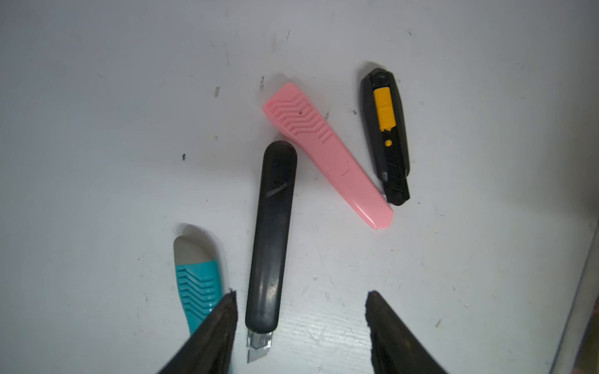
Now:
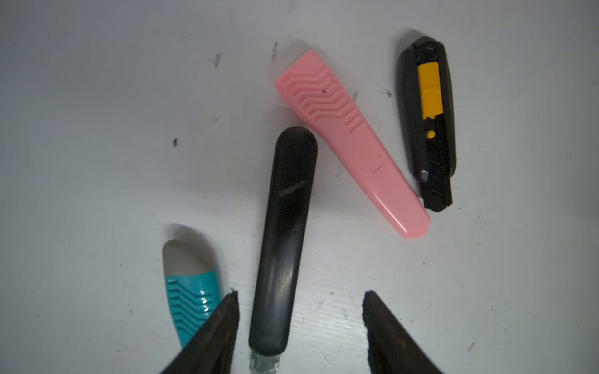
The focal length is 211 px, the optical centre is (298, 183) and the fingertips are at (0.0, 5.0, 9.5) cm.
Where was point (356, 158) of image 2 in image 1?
[328, 164]
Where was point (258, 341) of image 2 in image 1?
[253, 320]
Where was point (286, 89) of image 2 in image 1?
[271, 112]
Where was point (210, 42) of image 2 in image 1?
[211, 78]
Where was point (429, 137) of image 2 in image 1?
[387, 145]
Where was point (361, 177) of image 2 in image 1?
[333, 179]
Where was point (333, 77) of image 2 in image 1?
[308, 101]
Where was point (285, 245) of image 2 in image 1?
[274, 238]
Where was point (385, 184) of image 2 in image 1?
[353, 184]
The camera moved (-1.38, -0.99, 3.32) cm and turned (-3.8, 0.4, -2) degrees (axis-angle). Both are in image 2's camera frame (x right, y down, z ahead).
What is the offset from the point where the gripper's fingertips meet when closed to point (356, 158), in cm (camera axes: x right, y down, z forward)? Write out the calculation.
Match in image 1: (328, 164)
Lens distortion: small
With the camera's turn undone = (328, 164) rotated by (3.8, -0.4, 2) degrees = (328, 151)
Disparity in x = 328 - 356 = -28 px
Pixels from centre = 328 - 298 = 30 px
Depth = (focal length * move right - pixels from centre * move ahead) / disparity = (211 * (-1.38) - 30 * 3.32) / (-28) = (-291.18 - 99.6) / (-28) = -390.78 / (-28) = 14.0 cm
Right of the camera ~ 3.9 cm
Down from the camera ~ -1.5 cm
Offset = (right, down, depth) - fingertips = (3.9, -1.5, 14.0) - (0.0, 5.0, 9.5) = (3.9, -6.5, 4.5) cm
Between the fingers? no
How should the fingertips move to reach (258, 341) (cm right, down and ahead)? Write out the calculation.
Match in image 1: (253, 320)
Lens distortion: small
With the camera's turn undone = (253, 320) rotated by (3.8, -0.4, 2) degrees = (249, 300)
Disparity in y = 300 - 341 = -41 px
Pixels from centre = 300 - 183 = 117 px
Depth = (focal length * move down - pixels from centre * move ahead) / disparity = (211 * (-0.99) - 117 * 3.32) / (-41) = (-208.89 - 388.44) / (-41) = -597.33 / (-41) = 14.6 cm
Right of the camera ~ -2.7 cm
Down from the camera ~ 10.3 cm
Offset = (right, down, depth) - fingertips = (-2.7, 10.3, 14.6) - (0.0, 5.0, 9.5) = (-2.7, 5.3, 5.1) cm
Between the fingers? no
